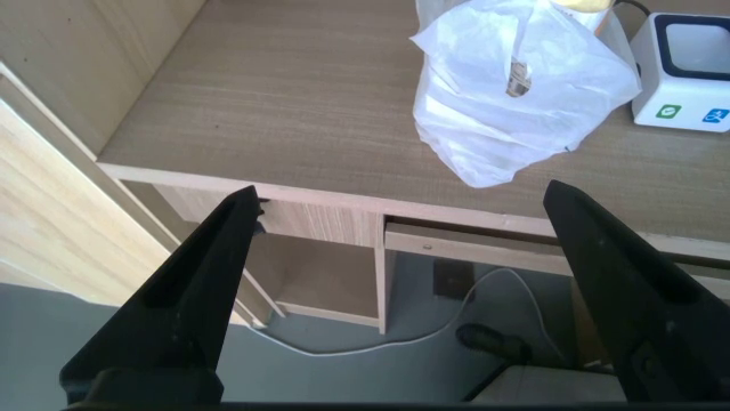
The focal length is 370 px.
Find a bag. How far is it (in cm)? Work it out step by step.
Location: (526, 81)
Edge pixels: (416, 93), (637, 93)
Apparent span = 637 - 416 = 221 px
True span ~ 18.7 cm
Distance from the camera = focal length * true span / apparent span = 370 * 18.7 / 221 = 31.3 cm
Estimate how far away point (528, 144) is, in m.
0.34
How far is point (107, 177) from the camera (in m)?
0.45
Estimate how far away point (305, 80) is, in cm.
46.7
